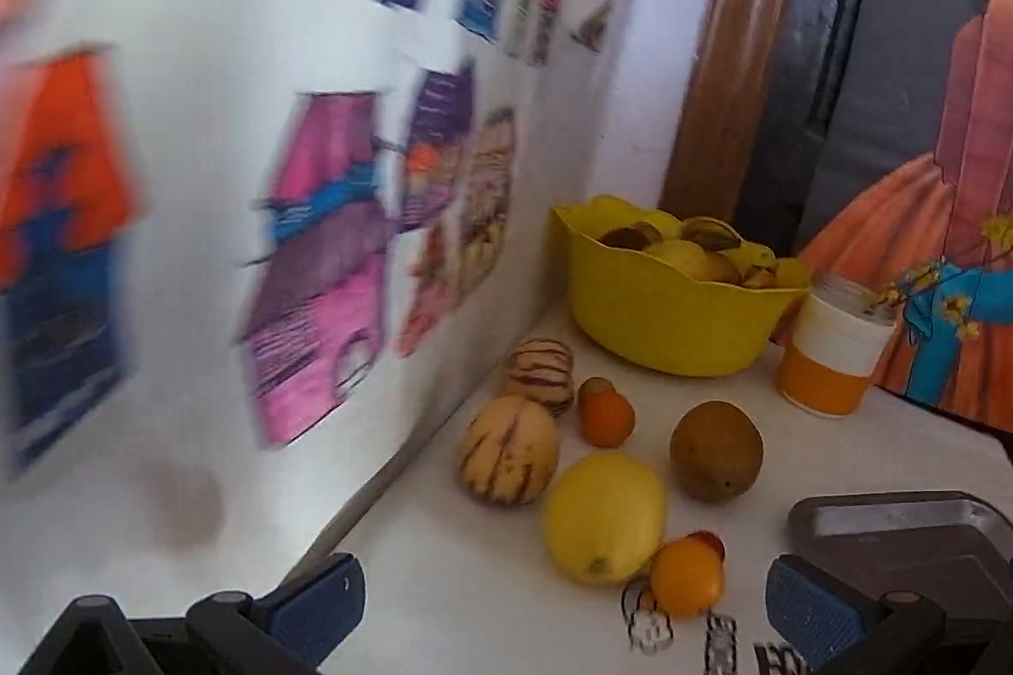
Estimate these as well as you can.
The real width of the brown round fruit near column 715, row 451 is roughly 5 cm.
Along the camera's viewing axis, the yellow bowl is 43 cm out.
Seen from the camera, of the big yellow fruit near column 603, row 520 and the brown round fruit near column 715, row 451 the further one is the brown round fruit.
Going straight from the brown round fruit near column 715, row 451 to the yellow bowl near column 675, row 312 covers 13 cm.
